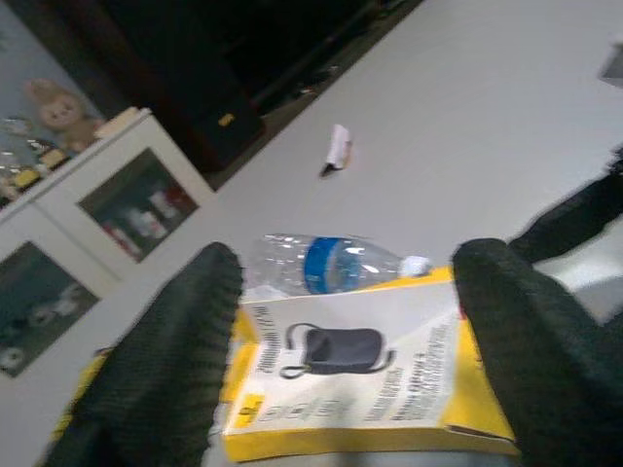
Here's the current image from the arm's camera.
Measured from the camera, the spot at pixel x=307, y=332 is twenty-eight centimetres away.
From where the picture was taken, the spot at pixel x=27, y=320 is about eighty-nine centimetres away.
The 3D distance between the spot at pixel x=28, y=166 and the spot at pixel x=27, y=320 comes to forty-five centimetres.
The segment joining the spot at pixel x=307, y=332 and the spot at pixel x=517, y=272 has a length of twenty-two centimetres.
Between the spot at pixel x=43, y=92 and the spot at pixel x=160, y=367, the one that comes first in depth is the spot at pixel x=160, y=367.
